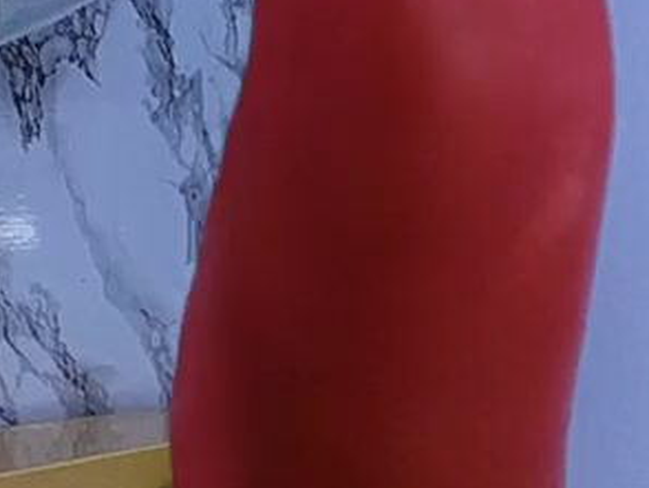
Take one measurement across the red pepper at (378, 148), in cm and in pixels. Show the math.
Physical size ≈ 3.1 cm
Endpoints: (233, 130), (605, 178)
Apparent size = sqrt((605 - 233)^2 + (178 - 130)^2) = 375 px
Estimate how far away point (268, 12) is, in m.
0.059
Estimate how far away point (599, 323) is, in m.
0.521
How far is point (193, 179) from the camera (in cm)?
45.5
